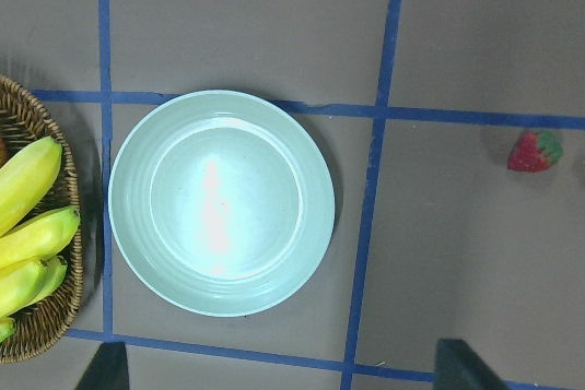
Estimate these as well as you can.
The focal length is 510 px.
Where should a robot be, left or right of the strawberry near (x=537, y=151), to pull it away from the side edge of the picture it's nearest?
a) right b) left
b
If we cropped this photo down to only its left half, would the strawberry near (x=537, y=151) still be in it?
a) no b) yes
a
